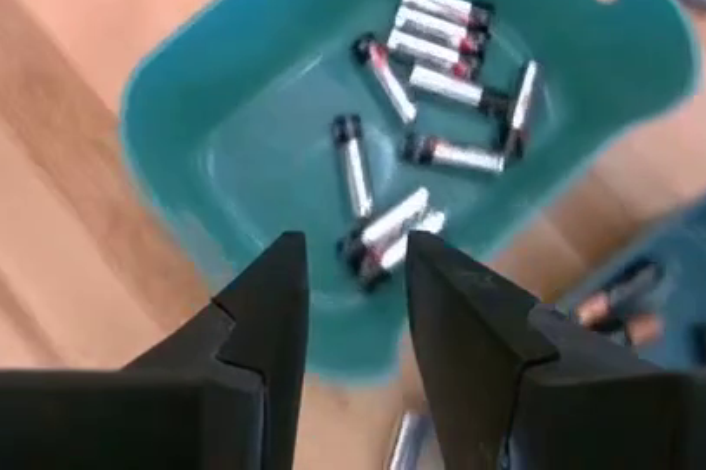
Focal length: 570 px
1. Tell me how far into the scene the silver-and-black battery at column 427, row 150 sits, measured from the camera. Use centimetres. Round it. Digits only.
27
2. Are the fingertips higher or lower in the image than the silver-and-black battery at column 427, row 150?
Lower.
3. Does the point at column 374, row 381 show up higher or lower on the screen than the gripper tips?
Lower.
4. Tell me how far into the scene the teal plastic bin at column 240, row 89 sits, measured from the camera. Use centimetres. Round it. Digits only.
28
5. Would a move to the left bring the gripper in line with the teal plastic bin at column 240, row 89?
Yes.
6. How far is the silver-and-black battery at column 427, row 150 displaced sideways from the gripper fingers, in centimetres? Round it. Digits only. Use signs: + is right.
5
